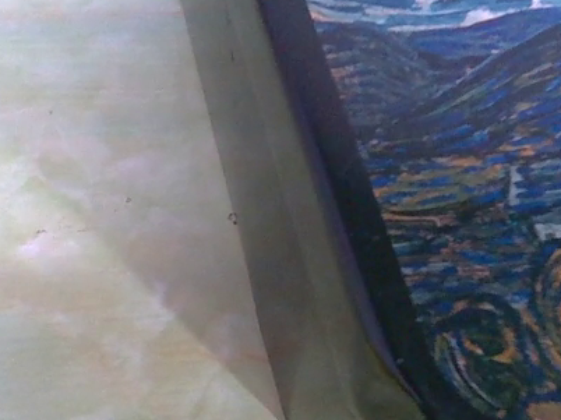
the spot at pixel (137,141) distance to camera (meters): 0.157
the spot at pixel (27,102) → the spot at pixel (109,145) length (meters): 0.029
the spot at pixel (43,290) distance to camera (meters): 0.135
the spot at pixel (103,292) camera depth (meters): 0.137
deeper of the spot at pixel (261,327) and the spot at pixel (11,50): spot at pixel (11,50)
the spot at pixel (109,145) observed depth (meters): 0.155
